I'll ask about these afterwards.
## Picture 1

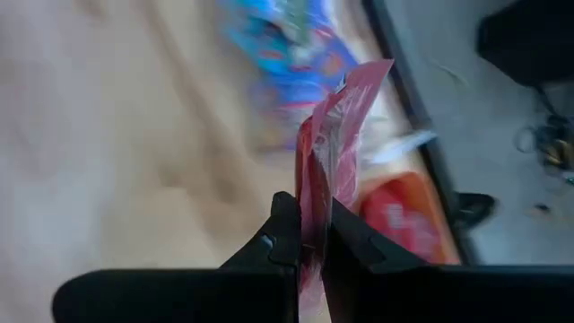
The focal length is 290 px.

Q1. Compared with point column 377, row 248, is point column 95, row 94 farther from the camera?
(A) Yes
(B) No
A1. A

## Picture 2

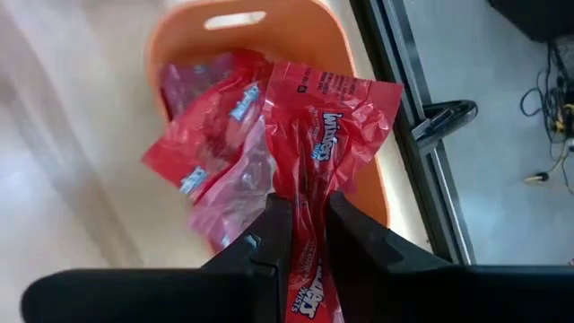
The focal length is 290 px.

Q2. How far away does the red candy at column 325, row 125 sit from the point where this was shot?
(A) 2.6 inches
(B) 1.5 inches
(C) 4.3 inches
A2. C

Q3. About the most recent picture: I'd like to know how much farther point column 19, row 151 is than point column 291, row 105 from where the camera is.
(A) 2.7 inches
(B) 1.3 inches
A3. B

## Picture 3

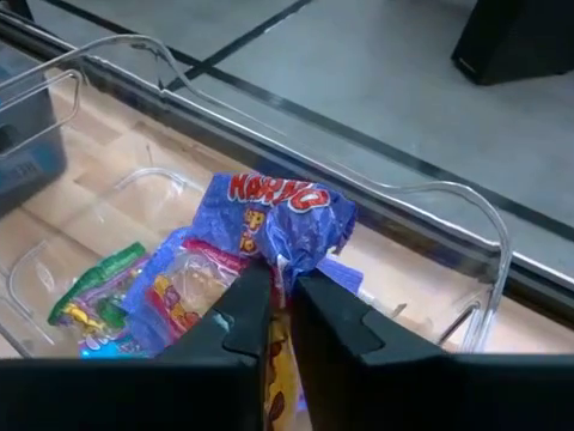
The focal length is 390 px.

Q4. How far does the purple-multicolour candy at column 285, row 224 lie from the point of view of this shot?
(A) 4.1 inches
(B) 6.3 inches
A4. A

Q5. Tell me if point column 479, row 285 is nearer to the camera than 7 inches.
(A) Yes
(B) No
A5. B

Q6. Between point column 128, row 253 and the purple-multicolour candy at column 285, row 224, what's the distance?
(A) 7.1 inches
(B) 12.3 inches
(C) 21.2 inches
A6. A

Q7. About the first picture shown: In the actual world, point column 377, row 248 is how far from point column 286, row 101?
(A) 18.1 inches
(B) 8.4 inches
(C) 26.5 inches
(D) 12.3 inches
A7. B

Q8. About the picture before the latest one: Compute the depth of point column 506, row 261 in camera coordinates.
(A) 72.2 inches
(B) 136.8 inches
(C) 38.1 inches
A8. A

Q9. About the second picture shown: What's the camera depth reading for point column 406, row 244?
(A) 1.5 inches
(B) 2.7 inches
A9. B

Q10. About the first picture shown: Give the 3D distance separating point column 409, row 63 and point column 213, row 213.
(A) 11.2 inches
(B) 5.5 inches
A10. A

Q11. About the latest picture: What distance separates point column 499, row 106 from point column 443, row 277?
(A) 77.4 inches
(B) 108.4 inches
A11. A

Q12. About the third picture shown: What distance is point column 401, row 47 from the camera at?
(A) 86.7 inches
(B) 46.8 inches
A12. A

